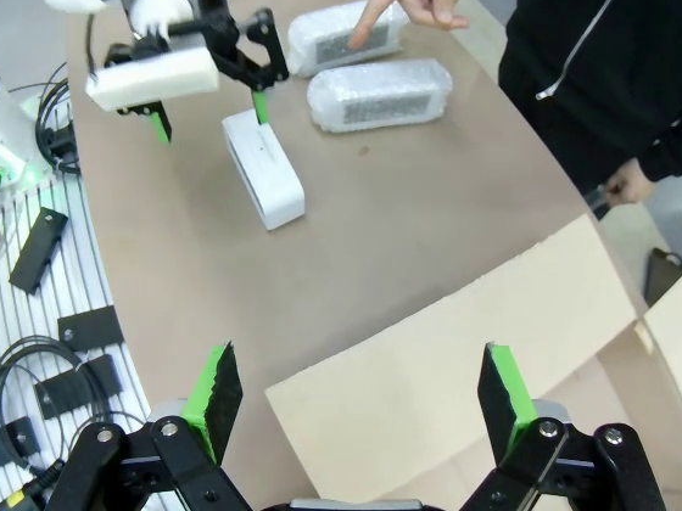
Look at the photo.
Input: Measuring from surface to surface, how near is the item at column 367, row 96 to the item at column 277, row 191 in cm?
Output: 6.3 cm
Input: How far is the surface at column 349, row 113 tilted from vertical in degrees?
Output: 0 degrees
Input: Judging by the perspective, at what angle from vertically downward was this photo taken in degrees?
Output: 20 degrees
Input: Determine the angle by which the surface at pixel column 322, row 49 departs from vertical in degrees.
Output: 3 degrees
